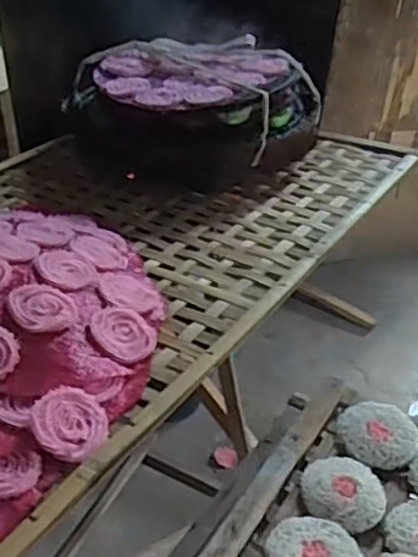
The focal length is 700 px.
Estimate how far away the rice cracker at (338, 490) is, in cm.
64.6
